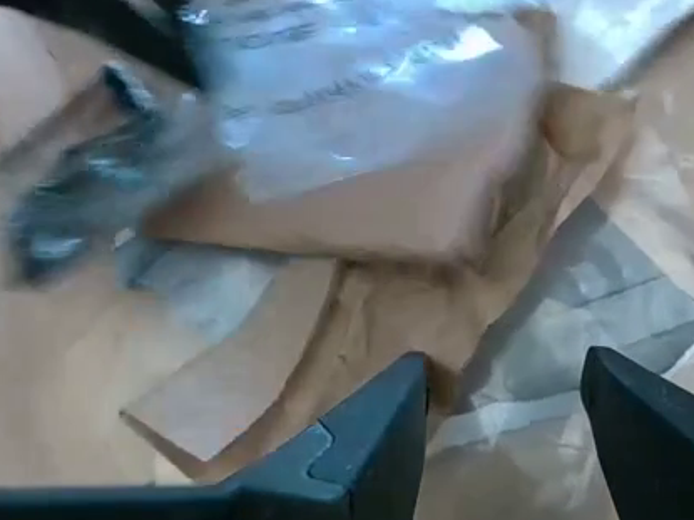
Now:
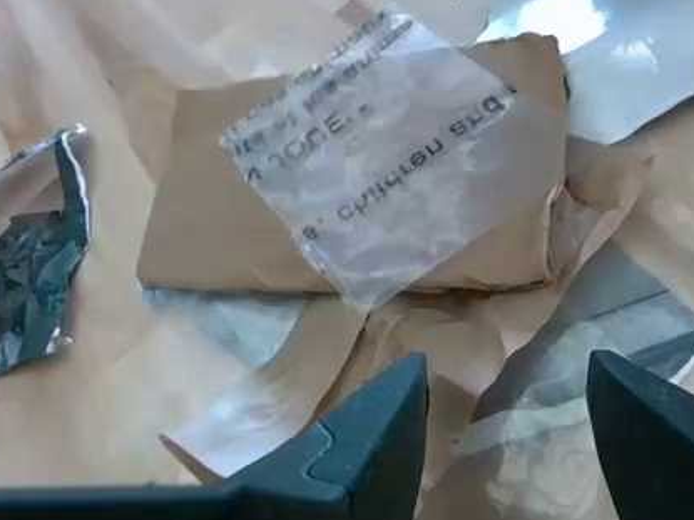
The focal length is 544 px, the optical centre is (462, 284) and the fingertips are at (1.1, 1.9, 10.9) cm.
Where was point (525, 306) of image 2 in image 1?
[502, 272]
